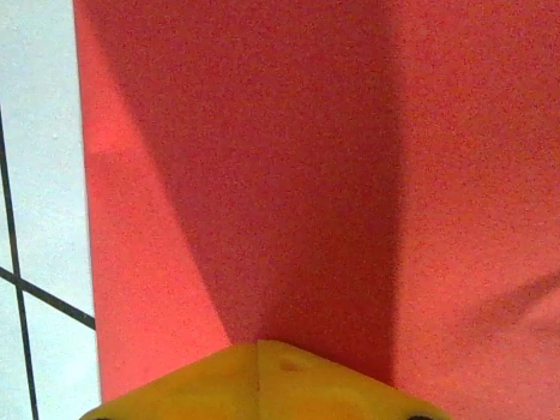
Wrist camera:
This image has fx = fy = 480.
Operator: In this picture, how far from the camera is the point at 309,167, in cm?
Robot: 7.8 cm.
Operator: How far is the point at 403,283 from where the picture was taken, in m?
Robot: 0.075 m.
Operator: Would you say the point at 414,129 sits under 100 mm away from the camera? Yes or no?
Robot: Yes.
